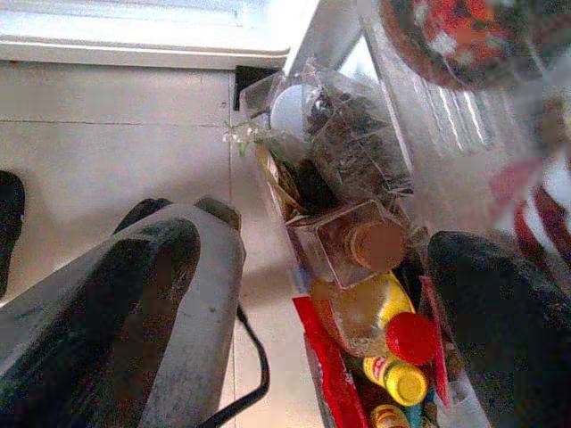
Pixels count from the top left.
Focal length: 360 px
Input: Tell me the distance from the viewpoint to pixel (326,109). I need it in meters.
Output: 0.349 m
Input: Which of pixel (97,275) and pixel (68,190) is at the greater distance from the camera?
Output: Pixel (68,190)
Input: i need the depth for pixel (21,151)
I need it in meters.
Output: 0.549 m
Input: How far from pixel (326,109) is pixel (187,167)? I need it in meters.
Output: 0.304 m
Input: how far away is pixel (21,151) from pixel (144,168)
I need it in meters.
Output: 0.183 m
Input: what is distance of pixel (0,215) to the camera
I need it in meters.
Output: 0.498 m
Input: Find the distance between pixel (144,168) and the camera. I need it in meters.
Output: 0.572 m
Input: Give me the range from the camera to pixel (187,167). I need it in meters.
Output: 0.580 m
